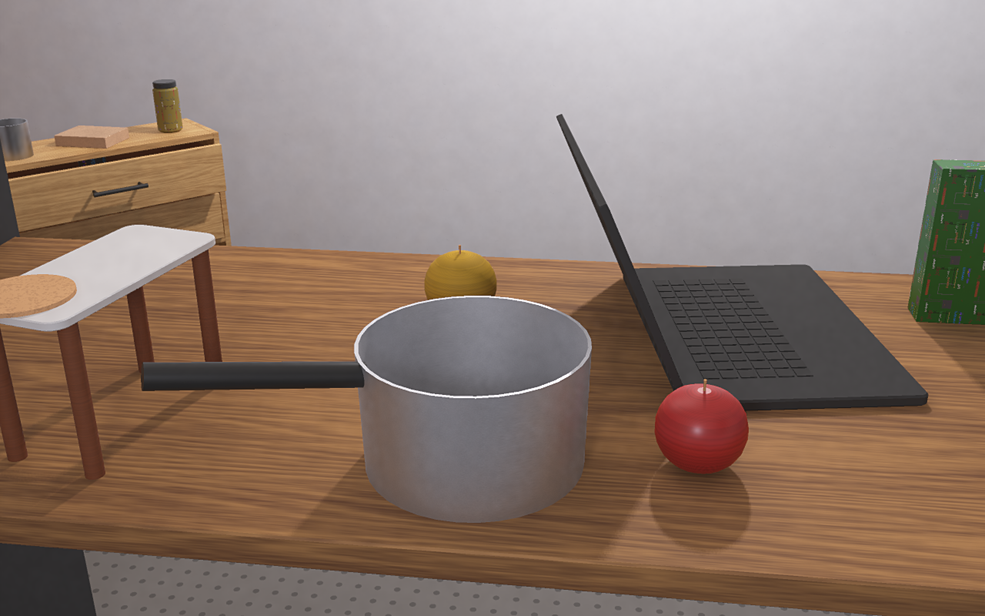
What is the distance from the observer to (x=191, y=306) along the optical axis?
122.3cm

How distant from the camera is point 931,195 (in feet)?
3.71

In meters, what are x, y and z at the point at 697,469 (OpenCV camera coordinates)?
(0.173, 0.136, 0.856)

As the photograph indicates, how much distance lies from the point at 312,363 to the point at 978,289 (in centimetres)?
77.1

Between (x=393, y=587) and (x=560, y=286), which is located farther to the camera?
(x=393, y=587)

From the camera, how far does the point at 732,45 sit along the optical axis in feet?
11.07

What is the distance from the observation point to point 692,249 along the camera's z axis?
367.2 cm

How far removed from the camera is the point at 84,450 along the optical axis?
86.4cm

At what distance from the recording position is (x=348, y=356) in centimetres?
109.3

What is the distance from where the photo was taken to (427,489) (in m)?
0.81

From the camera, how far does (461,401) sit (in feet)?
2.52

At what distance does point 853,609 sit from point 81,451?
0.64 m

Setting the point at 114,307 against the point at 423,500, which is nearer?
the point at 423,500

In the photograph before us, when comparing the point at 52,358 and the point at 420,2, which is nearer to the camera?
the point at 52,358

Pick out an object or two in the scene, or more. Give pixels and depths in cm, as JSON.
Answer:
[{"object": "laptop", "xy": [757, 330], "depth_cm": 111.8}]

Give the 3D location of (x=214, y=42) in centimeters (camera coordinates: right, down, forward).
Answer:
(-98.0, -93.4, 357.6)

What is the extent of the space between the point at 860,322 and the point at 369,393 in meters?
0.61

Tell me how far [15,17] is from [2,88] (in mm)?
274
